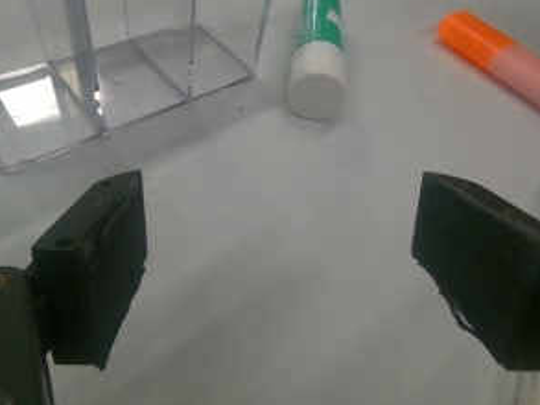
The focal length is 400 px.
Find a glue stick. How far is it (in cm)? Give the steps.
Location: (316, 76)
Edge pixels: (293, 48), (341, 48)
Span in pixels = 341 − 293 = 48 px
Physical span ≈ 2.2 cm
Depth = focal length × physical span / span in pixels = 400 × 2.2 / 48 = 18.3 cm
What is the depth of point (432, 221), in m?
0.091
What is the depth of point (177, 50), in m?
0.157
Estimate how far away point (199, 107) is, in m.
0.183
